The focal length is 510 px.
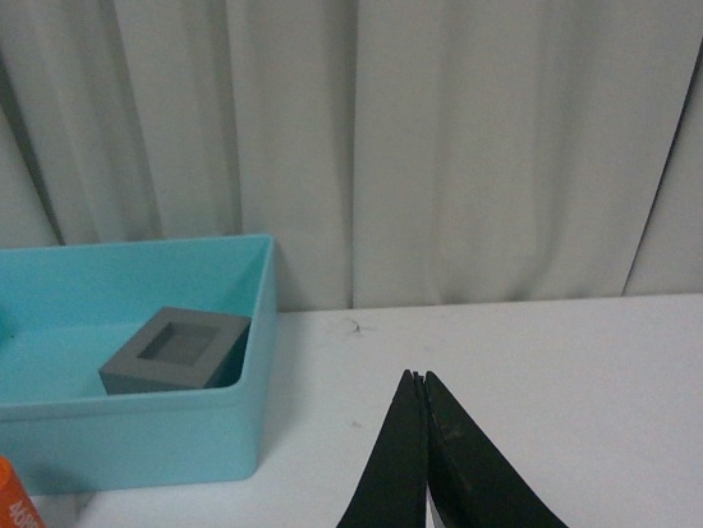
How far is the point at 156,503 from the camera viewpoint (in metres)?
0.38

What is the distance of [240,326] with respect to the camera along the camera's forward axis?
0.43 metres

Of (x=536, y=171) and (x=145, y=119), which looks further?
(x=536, y=171)

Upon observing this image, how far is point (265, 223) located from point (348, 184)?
0.10 metres

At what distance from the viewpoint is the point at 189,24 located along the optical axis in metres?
0.42

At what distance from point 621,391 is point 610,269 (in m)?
0.16

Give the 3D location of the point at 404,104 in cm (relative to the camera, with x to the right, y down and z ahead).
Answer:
(4.8, -14.4, 45.9)

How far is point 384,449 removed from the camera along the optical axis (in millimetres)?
76

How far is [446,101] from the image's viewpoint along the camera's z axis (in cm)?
46.7

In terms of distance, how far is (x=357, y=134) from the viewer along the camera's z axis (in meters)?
0.48

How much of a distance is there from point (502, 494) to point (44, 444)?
0.38 m

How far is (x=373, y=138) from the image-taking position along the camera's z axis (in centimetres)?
47.5

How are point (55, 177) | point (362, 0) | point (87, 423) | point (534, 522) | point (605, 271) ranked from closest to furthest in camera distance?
1. point (534, 522)
2. point (87, 423)
3. point (362, 0)
4. point (55, 177)
5. point (605, 271)

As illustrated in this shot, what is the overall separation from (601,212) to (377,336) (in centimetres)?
26.9

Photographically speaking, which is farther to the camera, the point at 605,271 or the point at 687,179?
the point at 605,271

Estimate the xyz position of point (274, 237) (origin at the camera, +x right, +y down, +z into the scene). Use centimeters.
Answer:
(-8.1, -2.8, 53.6)

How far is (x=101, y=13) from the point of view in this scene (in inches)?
16.85

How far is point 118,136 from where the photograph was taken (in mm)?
478

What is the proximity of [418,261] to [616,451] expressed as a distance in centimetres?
25.9

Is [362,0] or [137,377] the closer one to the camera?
[137,377]

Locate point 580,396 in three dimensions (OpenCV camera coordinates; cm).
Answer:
(21.1, 12.2, 46.2)

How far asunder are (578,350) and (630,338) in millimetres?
66

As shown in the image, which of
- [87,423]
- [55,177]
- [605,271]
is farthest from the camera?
[605,271]
